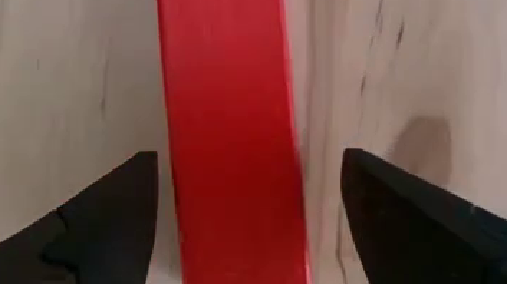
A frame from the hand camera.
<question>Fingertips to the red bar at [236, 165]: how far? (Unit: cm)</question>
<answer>Around 1.2cm to the red bar at [236, 165].</answer>
